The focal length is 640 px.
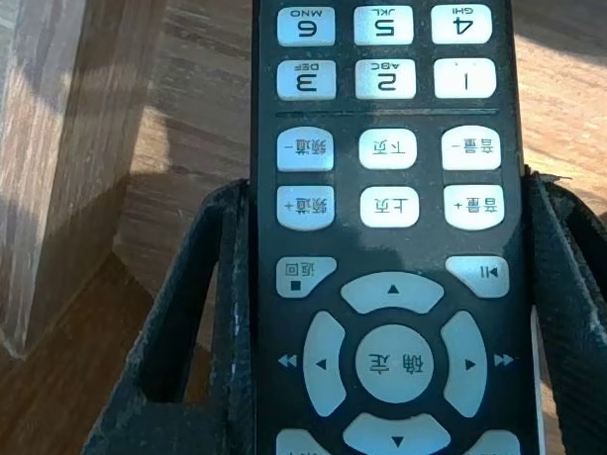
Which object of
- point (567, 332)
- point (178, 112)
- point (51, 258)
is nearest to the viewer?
point (567, 332)

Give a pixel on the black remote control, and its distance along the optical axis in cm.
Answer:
[381,41], 9.3 cm

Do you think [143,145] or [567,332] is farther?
[143,145]

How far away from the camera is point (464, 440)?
8.4cm

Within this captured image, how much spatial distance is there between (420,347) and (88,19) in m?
0.085

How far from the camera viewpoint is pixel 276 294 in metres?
0.088

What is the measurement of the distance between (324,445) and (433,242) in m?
0.030

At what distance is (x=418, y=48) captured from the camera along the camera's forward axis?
0.093 meters

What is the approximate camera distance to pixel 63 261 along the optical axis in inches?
6.12

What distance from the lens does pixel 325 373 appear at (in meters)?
0.086

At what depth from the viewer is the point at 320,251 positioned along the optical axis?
8.9 cm

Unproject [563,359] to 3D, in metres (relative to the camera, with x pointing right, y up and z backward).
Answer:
(0.031, -0.016, -0.079)

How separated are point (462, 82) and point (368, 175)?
0.019 m

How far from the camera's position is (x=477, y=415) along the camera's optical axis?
85 millimetres

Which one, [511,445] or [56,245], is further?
[56,245]

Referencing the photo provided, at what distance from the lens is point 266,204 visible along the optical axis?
90 mm

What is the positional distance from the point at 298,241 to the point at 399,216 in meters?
0.014

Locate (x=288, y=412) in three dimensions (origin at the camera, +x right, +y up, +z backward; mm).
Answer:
(-2, -24, -85)
